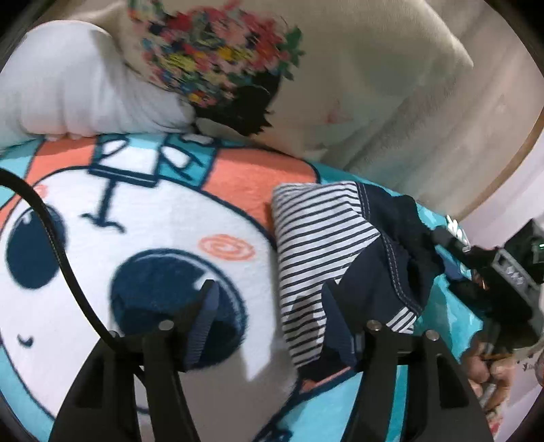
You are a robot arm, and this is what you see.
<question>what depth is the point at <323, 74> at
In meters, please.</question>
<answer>about 0.141 m</answer>
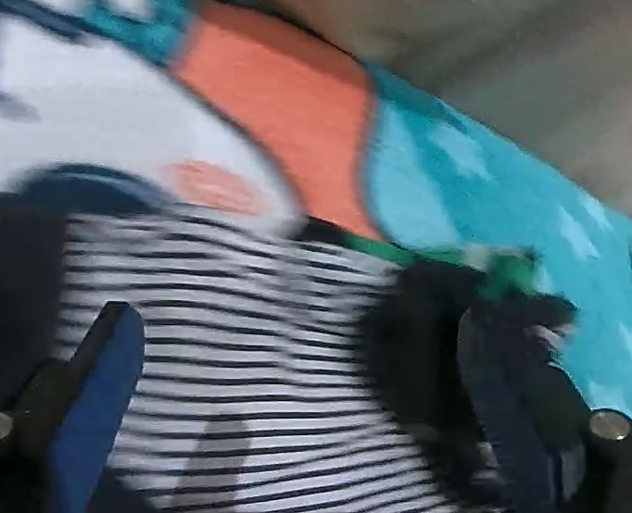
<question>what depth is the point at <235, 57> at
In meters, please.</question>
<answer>about 0.285 m</answer>
